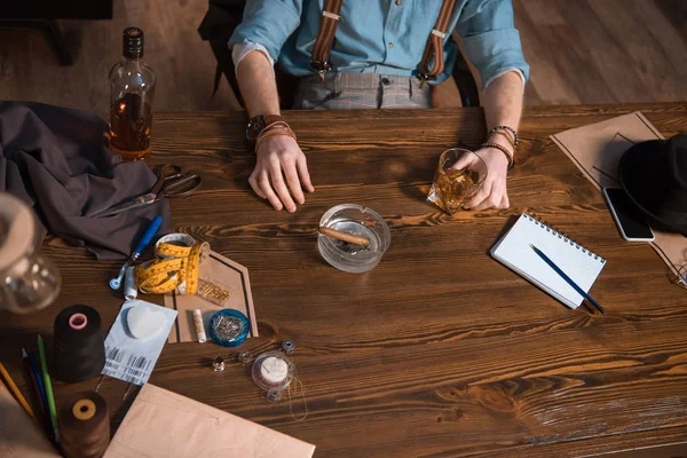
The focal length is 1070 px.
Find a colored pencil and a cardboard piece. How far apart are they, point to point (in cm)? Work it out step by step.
Colored pencil: pixel (48, 388), depth ≈ 171.9 cm
Cardboard piece: pixel (207, 308), depth ≈ 187.8 cm
Offset in the image plane ≈ 26.3 cm
Depth offset = 187.8 - 171.9 = 15.9 cm
Straight-line distance = √(offset in the image plane² + depth offset²) = √(26.3² + 15.9²) = 30.7 cm
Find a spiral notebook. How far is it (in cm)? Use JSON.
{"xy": [555, 252], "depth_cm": 209.7}
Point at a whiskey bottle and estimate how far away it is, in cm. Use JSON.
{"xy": [131, 100], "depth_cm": 207.7}
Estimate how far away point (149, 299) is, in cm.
186.7
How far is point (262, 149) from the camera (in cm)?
208.8
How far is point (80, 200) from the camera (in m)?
1.914
